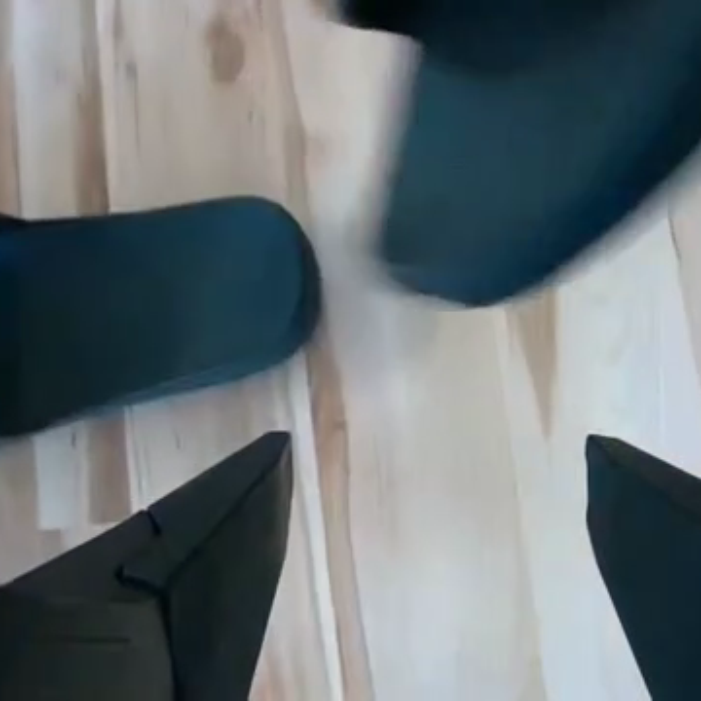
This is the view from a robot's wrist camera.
how far till the fingertips are even with the black rubber slide located at (0,324)
[A] 9.6 inches
[B] 6.2 inches
[C] 15.0 inches
B
If you want to line up with the black rubber slide located at (0,324), is it a left or a right move?
[A] right
[B] left
B
